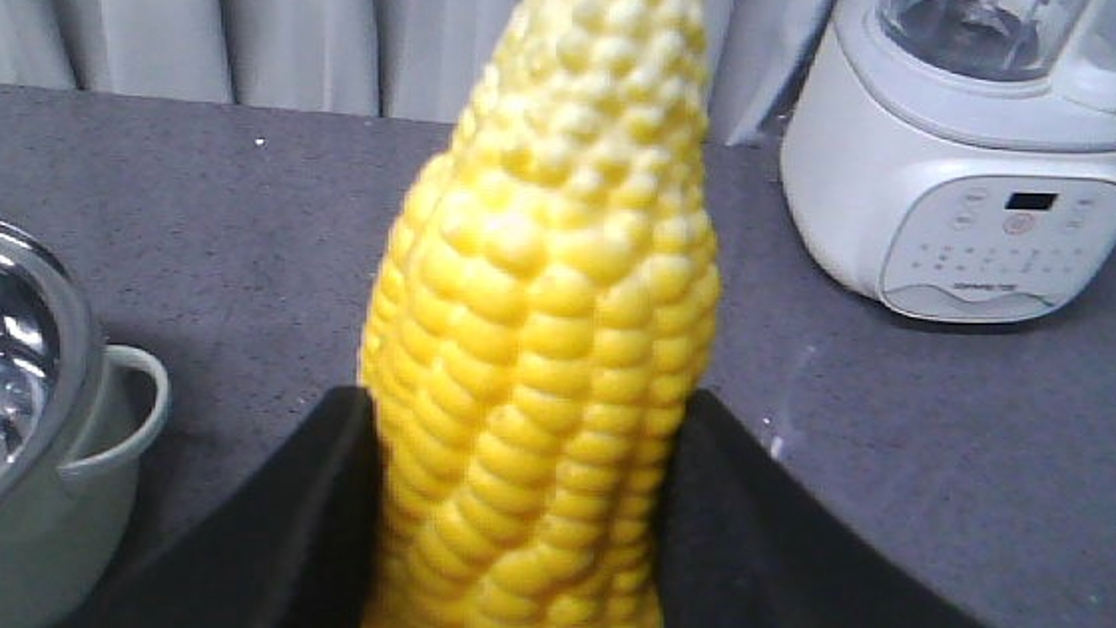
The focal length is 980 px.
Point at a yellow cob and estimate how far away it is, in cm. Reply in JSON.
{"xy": [539, 329], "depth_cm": 9.9}
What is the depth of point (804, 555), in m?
0.08
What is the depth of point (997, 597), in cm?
52.9
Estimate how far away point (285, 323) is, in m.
0.64
